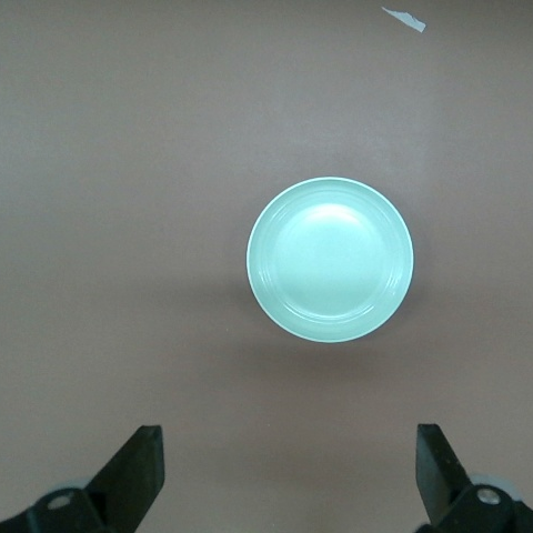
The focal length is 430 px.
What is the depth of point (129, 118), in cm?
51.3
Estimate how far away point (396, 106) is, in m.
0.509
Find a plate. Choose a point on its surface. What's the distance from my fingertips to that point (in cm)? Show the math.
Where the fingertips would meet: at (290, 434), depth ≈ 16.4 cm
Plate: at (330, 247), depth ≈ 52.9 cm
Ahead = object depth - fingertip depth = 52.9 - 16.4 = 36.5 cm
Right of the fingertips ≈ 2.6 cm
Down from the fingertips ≈ -9.2 cm
Straight-line distance = sqrt(ahead^2 + right^2 + down^2) = sqrt(36.5^2 + 2.6^2 + (-9.2)^2) = 37.7 cm
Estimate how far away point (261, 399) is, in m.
0.562
